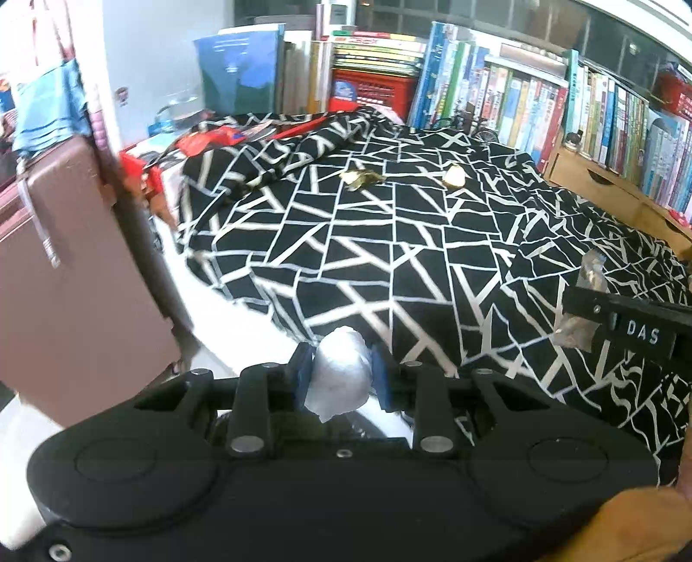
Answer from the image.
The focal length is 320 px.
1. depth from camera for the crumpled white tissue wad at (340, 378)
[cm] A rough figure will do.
about 13 cm
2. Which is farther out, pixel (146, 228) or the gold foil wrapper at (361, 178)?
pixel (146, 228)
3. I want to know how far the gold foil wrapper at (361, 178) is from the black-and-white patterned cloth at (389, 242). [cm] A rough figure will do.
about 14 cm
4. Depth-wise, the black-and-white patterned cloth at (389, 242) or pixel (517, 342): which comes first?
pixel (517, 342)
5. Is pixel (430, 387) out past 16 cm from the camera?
nope
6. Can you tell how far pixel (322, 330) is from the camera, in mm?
about 351 mm
